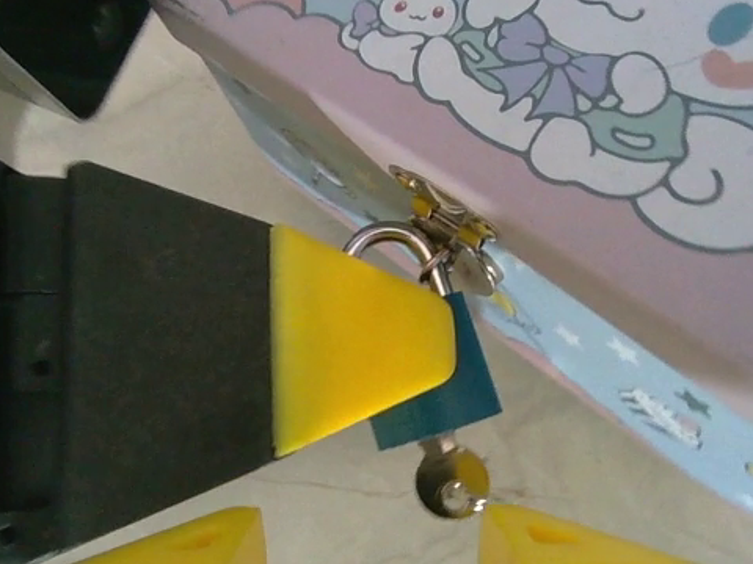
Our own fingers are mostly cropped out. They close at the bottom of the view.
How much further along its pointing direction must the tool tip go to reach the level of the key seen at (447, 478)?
2.1 cm.
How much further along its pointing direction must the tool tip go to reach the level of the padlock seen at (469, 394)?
2.9 cm.
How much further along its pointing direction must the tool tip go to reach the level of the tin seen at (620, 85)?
2.8 cm.
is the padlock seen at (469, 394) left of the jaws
Nope.
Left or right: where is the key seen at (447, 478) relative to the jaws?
Right.
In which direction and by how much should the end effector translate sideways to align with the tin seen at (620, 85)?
Right by 3.7 cm.
